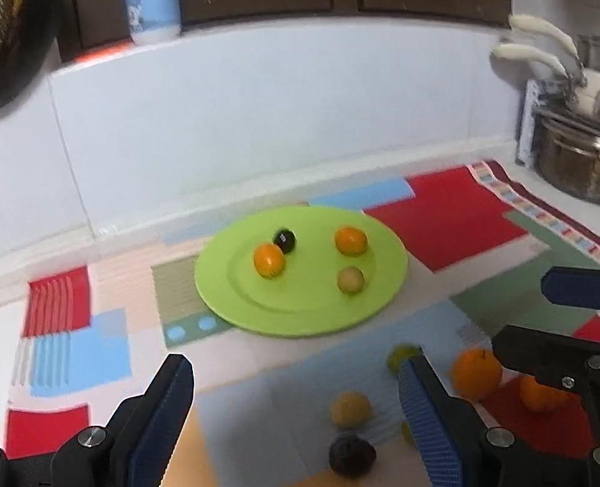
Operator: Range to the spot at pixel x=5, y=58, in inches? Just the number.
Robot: 10.1
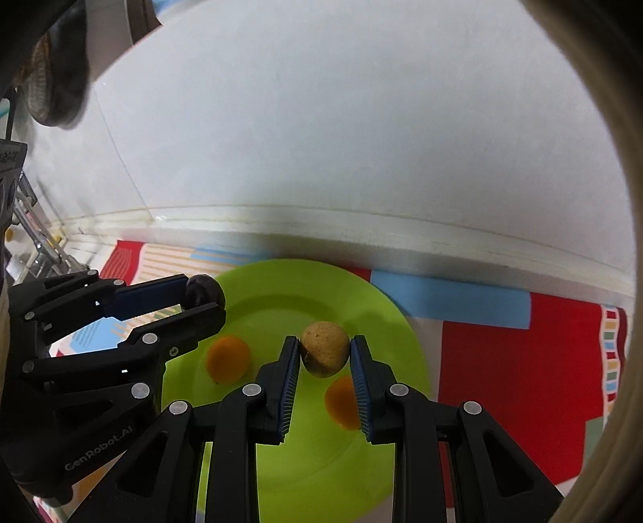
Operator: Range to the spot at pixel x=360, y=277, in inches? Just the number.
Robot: 7.8
